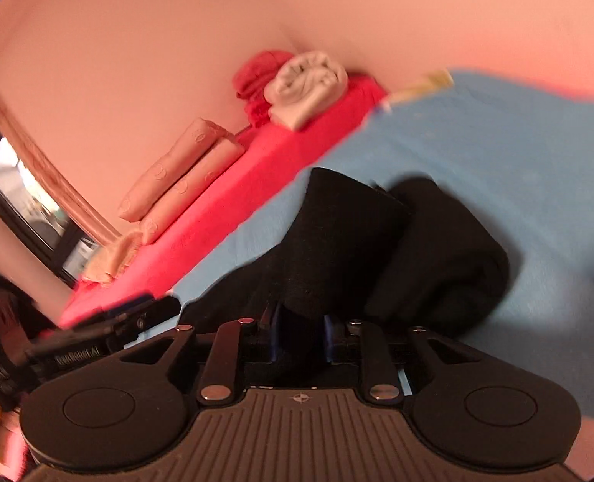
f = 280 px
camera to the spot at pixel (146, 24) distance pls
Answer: Approximately 3.3ft
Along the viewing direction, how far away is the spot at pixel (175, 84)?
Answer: Approximately 3.9ft
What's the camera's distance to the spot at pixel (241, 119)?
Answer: Approximately 4.4ft
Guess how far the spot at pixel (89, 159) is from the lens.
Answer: Approximately 4.2ft
